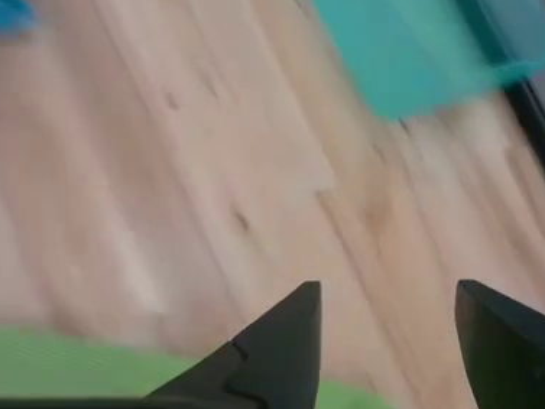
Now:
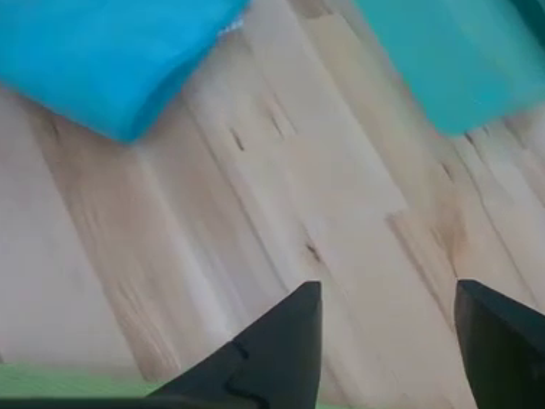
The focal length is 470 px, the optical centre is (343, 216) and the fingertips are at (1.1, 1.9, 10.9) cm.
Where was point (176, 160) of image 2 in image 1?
[106, 113]
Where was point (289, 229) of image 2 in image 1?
[218, 194]
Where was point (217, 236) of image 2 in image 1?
[141, 194]
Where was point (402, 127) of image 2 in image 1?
[339, 107]
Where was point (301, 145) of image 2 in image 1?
[236, 112]
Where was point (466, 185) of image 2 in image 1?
[396, 169]
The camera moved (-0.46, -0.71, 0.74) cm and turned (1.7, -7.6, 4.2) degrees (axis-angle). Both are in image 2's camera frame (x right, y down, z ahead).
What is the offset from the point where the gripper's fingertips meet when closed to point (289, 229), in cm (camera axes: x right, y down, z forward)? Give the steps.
Same point in image 1: (218, 194)
Lens distortion: small, but there's too little parallax to triangulate reliably
Depth by eye ~ 26.1 cm
Right of the camera = (x - centre x) * depth / focal length = (289 - 343) * 26.1 / 470 = -3.0 cm
Down from the camera = (y - centre y) * depth / focal length = (229 - 216) * 26.1 / 470 = 0.7 cm
Offset = (right, down, depth) - fingertips = (-3.0, 0.7, 26.1) - (1.1, 1.9, 10.9) = (-4.1, -1.2, 15.2) cm
Between the fingers? no
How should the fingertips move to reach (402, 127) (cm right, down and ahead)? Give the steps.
Same point in image 1: (339, 107)
Lens distortion: small
Corrected for the turn = (339, 107) rotated by (-1.7, 7.6, -4.2) degrees = (394, 119)
Parallax in x = 394 - 402 = -8 px, too small to triangulate
Depth by eye ~ 32.2 cm
Right of the camera = (x - centre x) * depth / focal length = (402 - 343) * 32.2 / 470 = 4.0 cm
Down from the camera = (y - centre y) * depth / focal length = (127 - 216) * 32.2 / 470 = -6.1 cm
Offset = (right, down, depth) - fingertips = (4.0, -6.1, 32.2) - (1.1, 1.9, 10.9) = (2.9, -8.0, 21.3) cm
Between the fingers? no
